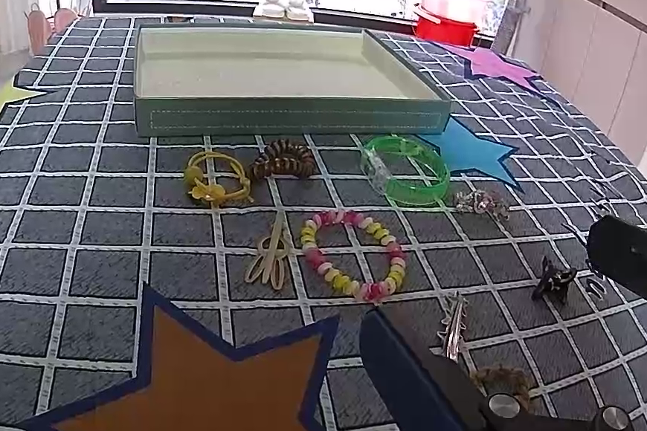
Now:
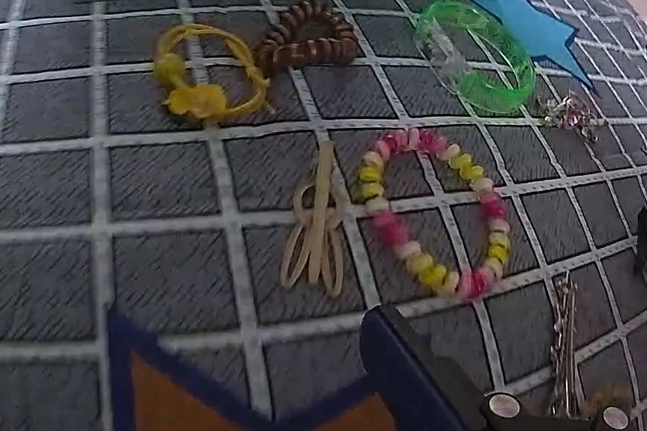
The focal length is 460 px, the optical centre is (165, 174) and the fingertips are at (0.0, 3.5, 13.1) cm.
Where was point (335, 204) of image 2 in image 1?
[283, 247]
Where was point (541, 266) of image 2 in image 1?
[435, 289]
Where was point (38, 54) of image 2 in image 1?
[114, 163]
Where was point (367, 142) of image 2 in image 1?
[309, 217]
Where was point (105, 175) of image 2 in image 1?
[151, 225]
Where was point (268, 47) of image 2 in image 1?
[254, 166]
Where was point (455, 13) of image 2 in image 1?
[398, 145]
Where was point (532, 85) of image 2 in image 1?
[448, 187]
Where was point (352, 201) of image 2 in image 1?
[295, 247]
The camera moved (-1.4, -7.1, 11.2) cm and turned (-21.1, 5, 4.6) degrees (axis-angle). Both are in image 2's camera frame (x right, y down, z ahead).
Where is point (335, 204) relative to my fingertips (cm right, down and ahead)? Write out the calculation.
Match in image 1: (283, 247)
Lens distortion: small
Corrected for the turn = (283, 247) rotated by (21.1, -5, -4.6) degrees = (241, 68)
Parallax in y = 68 - 204 = -136 px
Pixels from centre = 68 - 174 = -106 px
Depth = (focal length * move down - pixels from centre * move ahead) / parallax = (460 * (-7.1) - (-106) * 11.2) / (-136) = (-3266 - (-1187.2)) / (-136) = -2078.8 / (-136) = 15.3 cm
Right of the camera: about 6.0 cm
Down from the camera: about 1.0 cm
From the fingertips = (right, down, depth) - fingertips = (6.0, 1.0, 15.3) - (0.0, 3.5, 13.1) = (6.0, -2.5, 2.2) cm
Between the fingers? no
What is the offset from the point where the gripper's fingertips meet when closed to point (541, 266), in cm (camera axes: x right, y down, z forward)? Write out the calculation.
Match in image 1: (435, 289)
Lens distortion: noticeable, but triangulation still works here
Corrected for the turn = (435, 289) rotated by (21.1, -5, -4.6) degrees = (381, 97)
Parallax in y = 97 - 266 = -169 px
Pixels from centre = 97 - 174 = -77 px
Depth = (focal length * move down - pixels from centre * move ahead) / parallax = (460 * (-7.1) - (-77) * 11.2) / (-169) = (-3266 - (-862.4)) / (-169) = -2403.6 / (-169) = 14.2 cm
Right of the camera: about 15.8 cm
Down from the camera: about 3.9 cm
From the fingertips = (right, down, depth) - fingertips = (15.8, 3.9, 14.2) - (0.0, 3.5, 13.1) = (15.8, 0.4, 1.1) cm
Between the fingers? no
